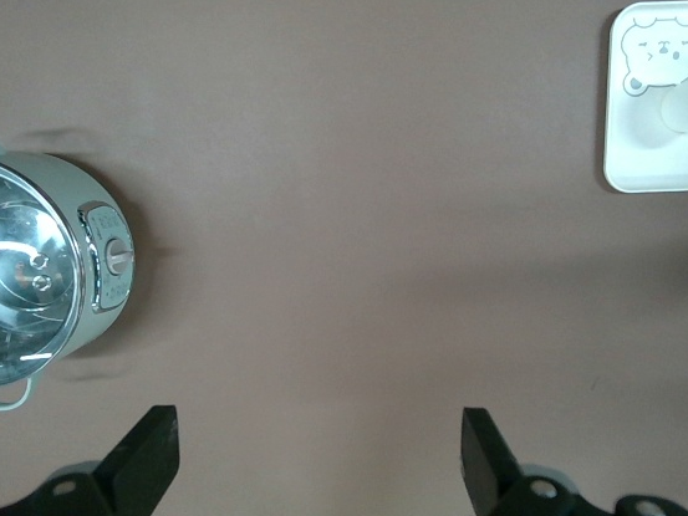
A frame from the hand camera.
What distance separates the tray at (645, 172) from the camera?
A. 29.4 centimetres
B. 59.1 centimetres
B

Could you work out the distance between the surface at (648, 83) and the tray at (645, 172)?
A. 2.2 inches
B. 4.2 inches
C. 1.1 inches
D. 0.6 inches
B

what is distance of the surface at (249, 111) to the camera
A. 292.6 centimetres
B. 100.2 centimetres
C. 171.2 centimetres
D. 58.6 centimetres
D

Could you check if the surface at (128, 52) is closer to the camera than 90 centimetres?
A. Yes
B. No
A

